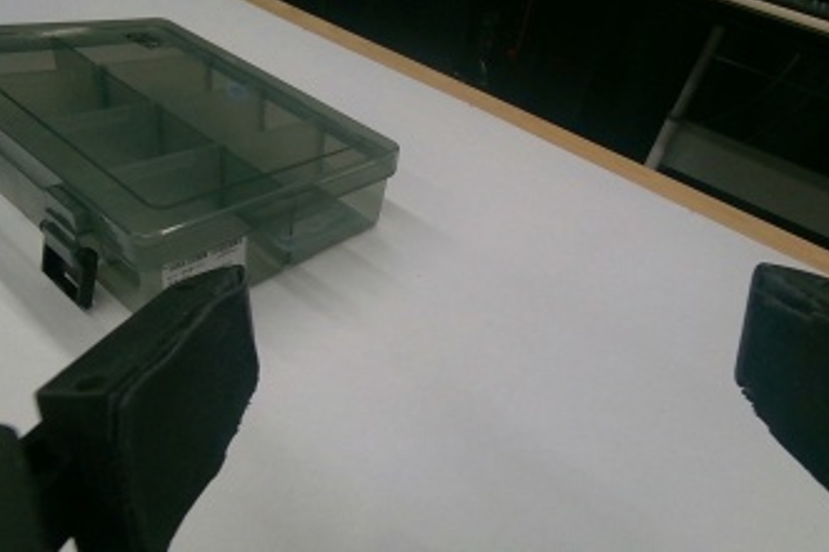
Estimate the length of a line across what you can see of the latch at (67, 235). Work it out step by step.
Actual span ≈ 4.0 cm
Edges: (65, 192), (71, 297)
Span in pixels = √((71 − 65)² + (297 − 192)²) = 105 px
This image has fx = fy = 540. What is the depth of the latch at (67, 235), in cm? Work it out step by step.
Distance from the camera = focal length × actual span / span in pixels = 540 × 4.0 / 105 = 20.6 cm
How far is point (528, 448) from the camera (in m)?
0.200
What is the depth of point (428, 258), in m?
0.280
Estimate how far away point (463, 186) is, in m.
0.350
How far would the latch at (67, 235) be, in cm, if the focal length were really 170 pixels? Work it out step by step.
Distance from the camera = focal length × actual span / span in pixels = 170 × 4.0 / 105 = 6.5 cm
